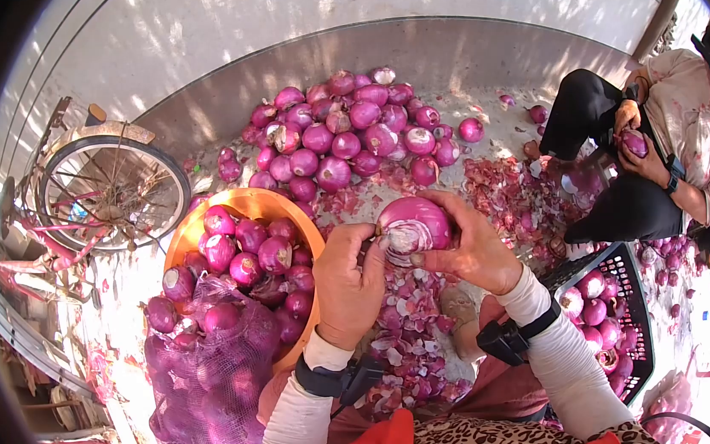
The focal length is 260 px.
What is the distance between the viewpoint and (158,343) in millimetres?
421

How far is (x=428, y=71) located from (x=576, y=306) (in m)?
0.92

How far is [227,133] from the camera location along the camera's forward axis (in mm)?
917

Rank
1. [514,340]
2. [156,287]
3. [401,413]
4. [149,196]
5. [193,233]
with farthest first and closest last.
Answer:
[149,196]
[156,287]
[193,233]
[401,413]
[514,340]

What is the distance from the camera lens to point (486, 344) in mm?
237

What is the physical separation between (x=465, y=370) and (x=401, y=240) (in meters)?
0.61

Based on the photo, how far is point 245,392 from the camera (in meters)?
0.39

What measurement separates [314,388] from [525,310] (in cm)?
23.7

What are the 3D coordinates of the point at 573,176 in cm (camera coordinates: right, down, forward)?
(86.7, -19.4, 76.1)

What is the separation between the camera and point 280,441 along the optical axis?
0.21 m

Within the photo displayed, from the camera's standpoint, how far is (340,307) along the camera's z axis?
0.23 meters

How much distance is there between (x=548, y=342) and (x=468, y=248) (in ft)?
0.51

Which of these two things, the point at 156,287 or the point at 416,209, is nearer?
the point at 416,209

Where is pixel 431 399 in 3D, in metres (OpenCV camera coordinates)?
(0.206, 0.498, 0.582)

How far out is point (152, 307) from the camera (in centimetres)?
48.3

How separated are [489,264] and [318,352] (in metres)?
0.19

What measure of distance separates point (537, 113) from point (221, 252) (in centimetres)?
123.3

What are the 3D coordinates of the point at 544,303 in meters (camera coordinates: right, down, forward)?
(0.200, 0.086, 0.214)

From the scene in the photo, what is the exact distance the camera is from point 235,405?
1.174 ft

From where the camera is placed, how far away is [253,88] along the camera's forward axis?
30.76 inches

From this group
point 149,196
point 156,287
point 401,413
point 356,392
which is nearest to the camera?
point 356,392

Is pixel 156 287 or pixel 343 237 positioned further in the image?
pixel 156 287

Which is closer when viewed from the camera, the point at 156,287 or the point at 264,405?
the point at 264,405
